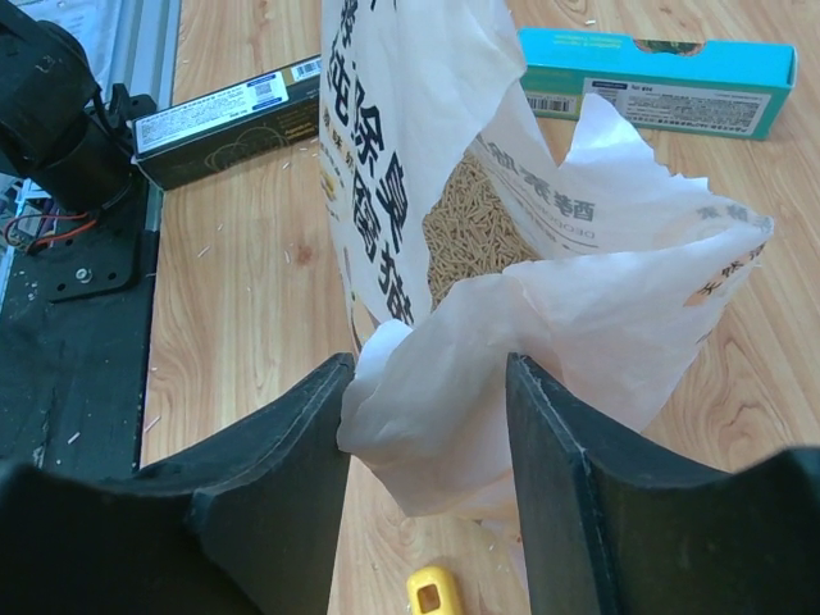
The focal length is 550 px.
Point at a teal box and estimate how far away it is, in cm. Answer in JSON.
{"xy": [709, 89], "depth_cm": 36.3}
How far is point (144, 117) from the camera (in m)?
0.43
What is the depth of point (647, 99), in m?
0.38
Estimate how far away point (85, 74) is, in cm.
35.7
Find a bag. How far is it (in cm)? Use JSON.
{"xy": [410, 60], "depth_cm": 11.1}
